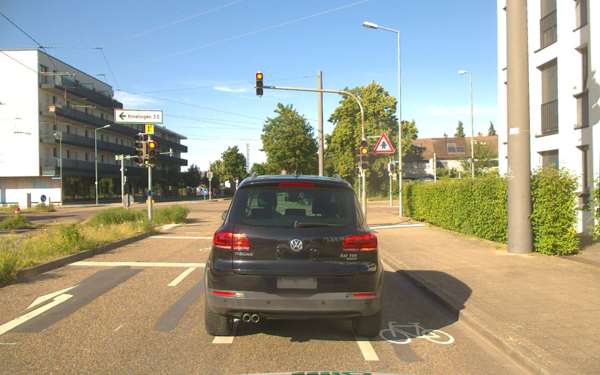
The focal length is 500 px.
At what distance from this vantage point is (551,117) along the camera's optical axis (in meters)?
17.2

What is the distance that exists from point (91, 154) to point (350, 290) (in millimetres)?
70063

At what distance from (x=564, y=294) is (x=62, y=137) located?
207ft

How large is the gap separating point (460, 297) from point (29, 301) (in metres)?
5.73

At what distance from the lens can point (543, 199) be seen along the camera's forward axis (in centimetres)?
1061

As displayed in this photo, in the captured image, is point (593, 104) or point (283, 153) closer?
point (593, 104)

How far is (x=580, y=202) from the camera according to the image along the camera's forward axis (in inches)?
411

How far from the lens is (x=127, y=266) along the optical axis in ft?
31.6

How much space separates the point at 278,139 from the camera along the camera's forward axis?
67.3 metres

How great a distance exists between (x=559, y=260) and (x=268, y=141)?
202 feet

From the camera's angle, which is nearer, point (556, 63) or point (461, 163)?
point (556, 63)

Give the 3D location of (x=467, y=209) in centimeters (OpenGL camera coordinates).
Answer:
(474, -70, -1469)

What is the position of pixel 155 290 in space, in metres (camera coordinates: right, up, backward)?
(-2.21, -1.50, -7.48)

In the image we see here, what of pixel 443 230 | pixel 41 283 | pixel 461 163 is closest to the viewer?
pixel 41 283

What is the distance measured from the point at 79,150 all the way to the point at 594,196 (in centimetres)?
6570

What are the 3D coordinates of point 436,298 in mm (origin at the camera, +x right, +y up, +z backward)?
(1895, -1564, -7247)

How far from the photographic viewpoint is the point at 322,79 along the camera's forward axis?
5189 cm

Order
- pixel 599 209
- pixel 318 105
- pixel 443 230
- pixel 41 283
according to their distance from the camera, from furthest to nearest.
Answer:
pixel 318 105
pixel 443 230
pixel 599 209
pixel 41 283

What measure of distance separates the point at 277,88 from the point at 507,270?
1285 centimetres

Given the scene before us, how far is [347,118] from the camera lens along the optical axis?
50442mm

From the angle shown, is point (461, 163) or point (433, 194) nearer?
point (433, 194)

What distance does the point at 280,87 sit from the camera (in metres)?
19.5

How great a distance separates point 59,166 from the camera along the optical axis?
5968cm
